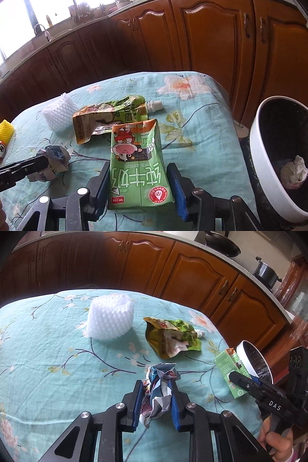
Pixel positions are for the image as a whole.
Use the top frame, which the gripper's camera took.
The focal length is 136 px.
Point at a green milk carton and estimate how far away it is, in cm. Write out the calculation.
Location: (136, 164)
Endpoints: (109, 170), (163, 161)
Apparent size = sqrt((163 - 109)**2 + (170 - 161)**2) = 55 px
Real size ~ 4.3 cm
Depth = focal length * real size / apparent size = 136 * 4.3 / 55 = 10.6 cm
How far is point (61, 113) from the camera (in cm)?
23.4
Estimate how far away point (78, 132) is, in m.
0.21
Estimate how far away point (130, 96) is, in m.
0.24
